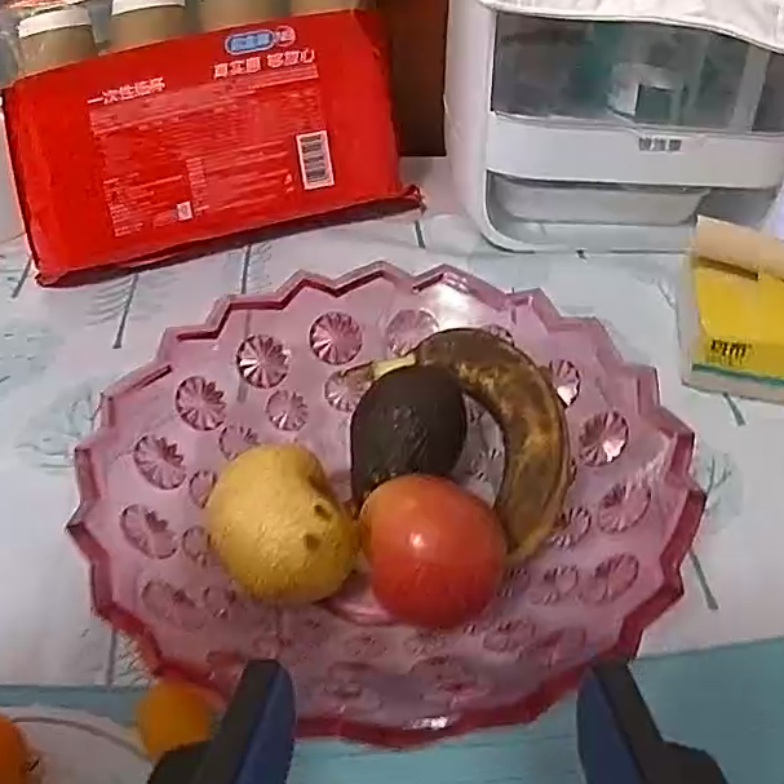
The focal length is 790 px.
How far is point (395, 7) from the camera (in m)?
0.583
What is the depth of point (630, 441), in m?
0.372
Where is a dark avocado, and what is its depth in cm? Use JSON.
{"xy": [407, 432], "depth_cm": 37.5}
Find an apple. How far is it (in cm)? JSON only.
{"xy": [432, 550], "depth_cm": 31.5}
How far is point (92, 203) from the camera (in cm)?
49.6
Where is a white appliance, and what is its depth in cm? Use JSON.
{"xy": [627, 138], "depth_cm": 48.4}
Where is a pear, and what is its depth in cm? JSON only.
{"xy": [280, 519], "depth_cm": 31.8}
